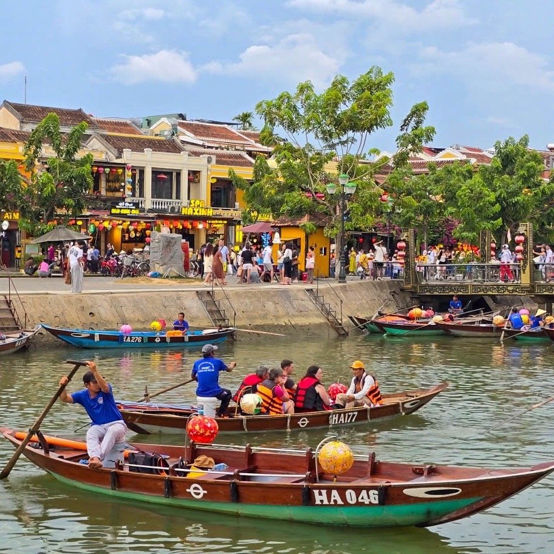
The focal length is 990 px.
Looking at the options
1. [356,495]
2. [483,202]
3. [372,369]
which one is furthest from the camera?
[483,202]

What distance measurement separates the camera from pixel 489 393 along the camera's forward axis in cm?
2130

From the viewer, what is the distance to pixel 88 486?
41.6 ft

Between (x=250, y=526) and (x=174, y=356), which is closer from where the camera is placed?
(x=250, y=526)

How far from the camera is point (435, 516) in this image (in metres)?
11.0

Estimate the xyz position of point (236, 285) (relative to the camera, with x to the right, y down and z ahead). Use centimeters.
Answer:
(-142, 31, 3506)

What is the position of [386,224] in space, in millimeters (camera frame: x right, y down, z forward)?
(5660, -2727, 51594)

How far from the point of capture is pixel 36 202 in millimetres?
38688

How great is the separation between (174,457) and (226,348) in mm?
15597

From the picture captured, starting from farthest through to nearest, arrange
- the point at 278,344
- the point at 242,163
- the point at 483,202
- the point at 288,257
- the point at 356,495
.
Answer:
the point at 242,163 → the point at 483,202 → the point at 288,257 → the point at 278,344 → the point at 356,495

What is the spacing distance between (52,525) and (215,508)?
196 centimetres

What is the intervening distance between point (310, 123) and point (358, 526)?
29097mm

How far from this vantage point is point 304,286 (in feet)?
116

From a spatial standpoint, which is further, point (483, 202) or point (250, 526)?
point (483, 202)

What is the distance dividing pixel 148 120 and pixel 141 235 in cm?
1871

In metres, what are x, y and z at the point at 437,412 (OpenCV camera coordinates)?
(3.06, 2.59, 18.94)

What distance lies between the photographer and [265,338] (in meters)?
31.2

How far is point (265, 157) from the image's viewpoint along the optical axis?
57.1 m

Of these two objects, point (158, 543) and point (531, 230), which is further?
point (531, 230)

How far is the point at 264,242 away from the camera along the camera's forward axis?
49.5 metres

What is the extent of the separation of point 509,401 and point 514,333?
1184 centimetres

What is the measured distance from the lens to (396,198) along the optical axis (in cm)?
4194

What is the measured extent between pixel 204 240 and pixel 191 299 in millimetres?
21446
